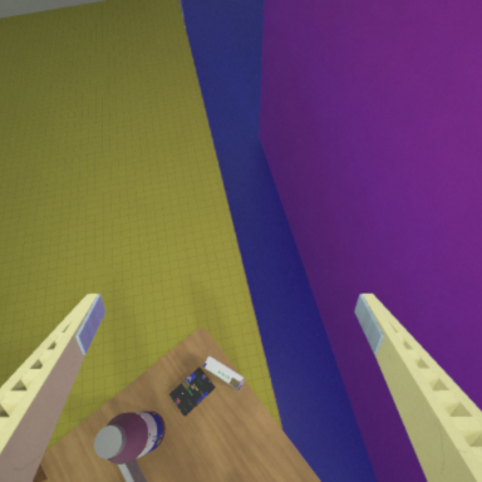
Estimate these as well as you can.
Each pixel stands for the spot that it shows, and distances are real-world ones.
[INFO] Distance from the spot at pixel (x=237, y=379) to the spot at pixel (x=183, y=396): 111 millimetres
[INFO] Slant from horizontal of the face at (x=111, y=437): 0°
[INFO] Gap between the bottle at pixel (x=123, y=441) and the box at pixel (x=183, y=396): 29 millimetres
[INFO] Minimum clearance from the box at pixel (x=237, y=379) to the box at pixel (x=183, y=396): 7 millimetres
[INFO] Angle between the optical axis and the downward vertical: 28°
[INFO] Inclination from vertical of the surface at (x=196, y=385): 90°
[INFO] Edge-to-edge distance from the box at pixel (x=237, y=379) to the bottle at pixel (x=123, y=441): 95 millimetres
